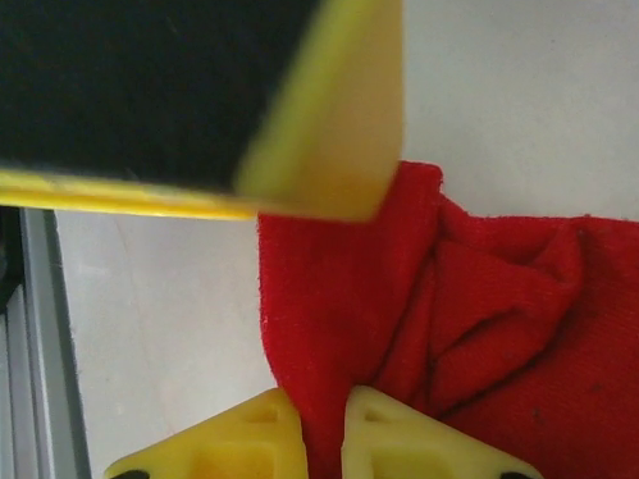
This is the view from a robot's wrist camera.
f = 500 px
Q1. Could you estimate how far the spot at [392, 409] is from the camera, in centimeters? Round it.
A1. Around 8cm

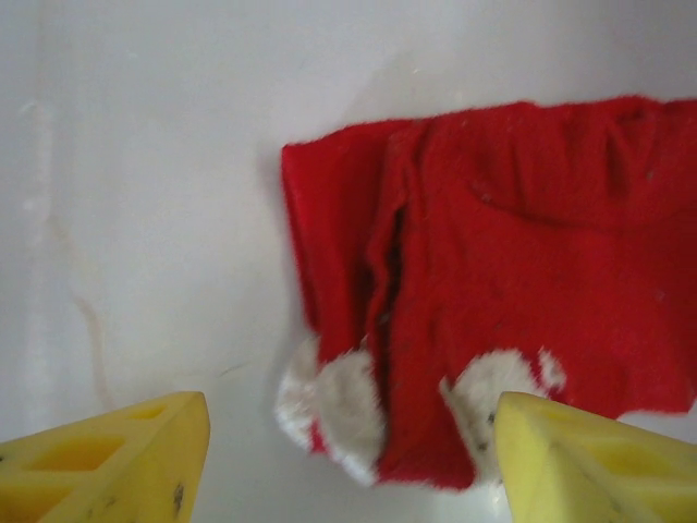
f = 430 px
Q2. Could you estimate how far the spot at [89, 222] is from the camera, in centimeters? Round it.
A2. Around 10cm

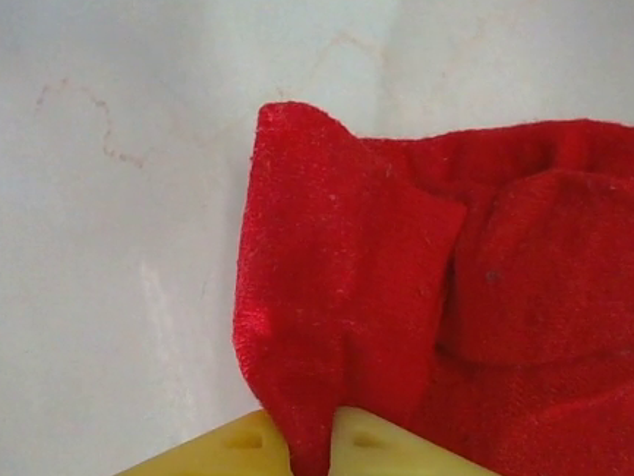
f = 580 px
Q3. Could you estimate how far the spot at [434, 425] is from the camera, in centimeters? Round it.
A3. Around 10cm

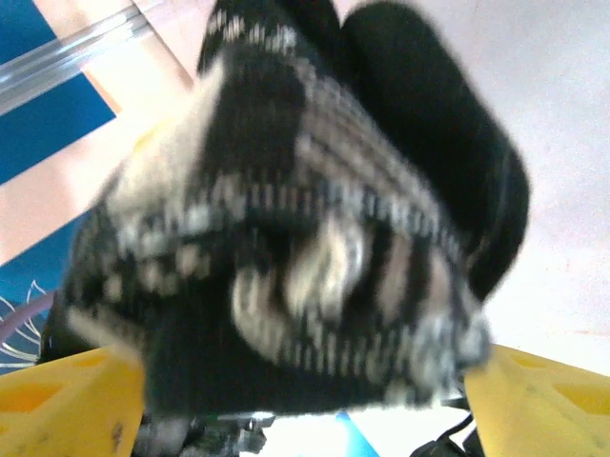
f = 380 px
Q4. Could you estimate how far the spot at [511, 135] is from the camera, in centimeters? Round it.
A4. Around 19cm

